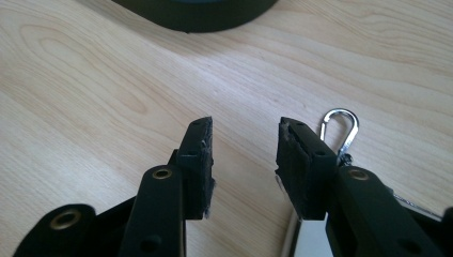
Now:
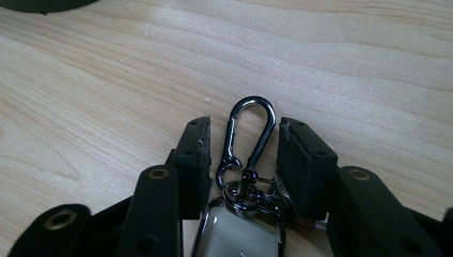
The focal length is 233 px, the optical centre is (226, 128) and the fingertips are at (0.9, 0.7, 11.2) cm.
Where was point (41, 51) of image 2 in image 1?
[183, 58]
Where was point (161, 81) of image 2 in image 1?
[271, 90]
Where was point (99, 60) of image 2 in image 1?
[226, 69]
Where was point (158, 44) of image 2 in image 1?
[269, 64]
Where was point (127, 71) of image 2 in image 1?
[246, 80]
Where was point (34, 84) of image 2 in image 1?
[175, 79]
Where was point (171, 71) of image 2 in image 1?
[279, 84]
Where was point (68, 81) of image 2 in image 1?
[202, 81]
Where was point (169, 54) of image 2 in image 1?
[277, 72]
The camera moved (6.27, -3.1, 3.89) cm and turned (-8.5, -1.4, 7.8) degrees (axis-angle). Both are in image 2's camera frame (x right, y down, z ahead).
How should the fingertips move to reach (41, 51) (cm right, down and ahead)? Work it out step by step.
Same point in image 1: (183, 58)
Lens distortion: small
With the camera's turn undone = (183, 58) rotated by (8.5, 1.4, -7.8) degrees = (175, 25)
Shift in x = 175 - 41 = 134 px
Pixels from centre = 175 - 226 = -51 px
Depth = (focal length * move right - pixels from centre * move ahead) / shift = (233 * 6.27 - (-51) * 3.89) / 134 = (1460.91 - (-198.39)) / 134 = 1659.3 / 134 = 12.4 cm
Right of the camera ~ -10.0 cm
Down from the camera ~ -4.1 cm
From the fingertips = (right, down, depth) - fingertips = (-10.0, -4.1, 12.4) - (0.9, 0.7, 11.2) = (-10.9, -4.8, 1.2) cm
Would the fingertips close on that exact spot? no
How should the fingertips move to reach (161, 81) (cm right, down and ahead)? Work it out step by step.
Same point in image 1: (271, 90)
Lens distortion: small
With the camera's turn undone = (271, 90) rotated by (8.5, 1.4, -7.8) degrees = (271, 47)
Shift in x = 271 - 161 = 110 px
Pixels from centre = 271 - 226 = 45 px
Depth = (focal length * move right - pixels from centre * move ahead) / shift = (233 * 6.27 - 45 * 3.89) / 110 = (1460.91 - 175.05) / 110 = 1285.86 / 110 = 11.7 cm
Right of the camera = (x - centre x) * depth / focal length = (161 - 226) * 11.7 / 233 = -3.3 cm
Down from the camera = (y - centre y) * depth / focal length = (81 - 128) * 11.7 / 233 = -2.4 cm
From the fingertips = (right, down, depth) - fingertips = (-3.3, -2.4, 11.7) - (0.9, 0.7, 11.2) = (-4.2, -3.1, 0.5) cm
Would the fingertips close on that exact spot? no
